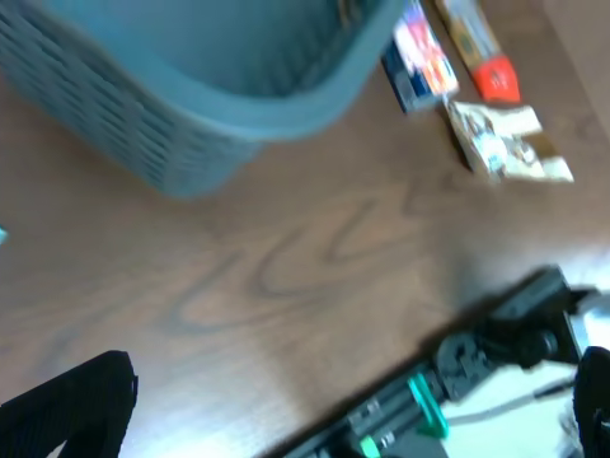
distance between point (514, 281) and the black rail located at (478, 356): 163 mm.
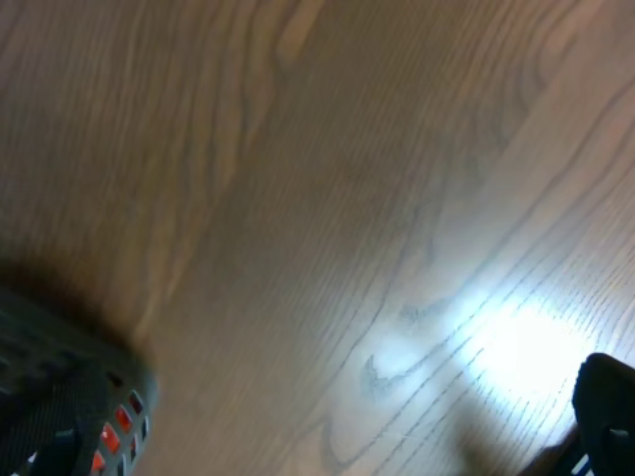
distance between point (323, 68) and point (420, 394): 295 mm.
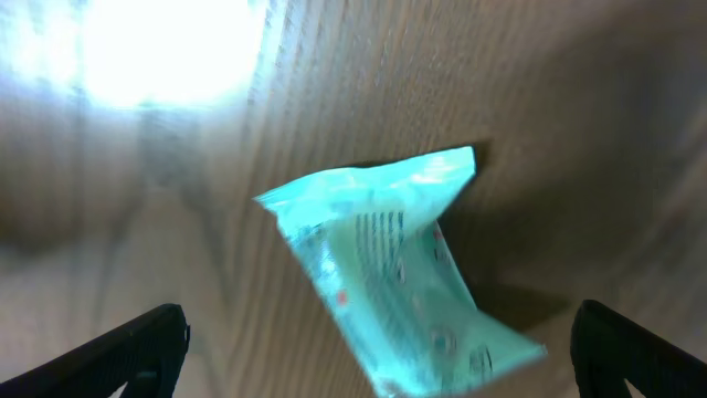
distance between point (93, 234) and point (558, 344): 249 mm.
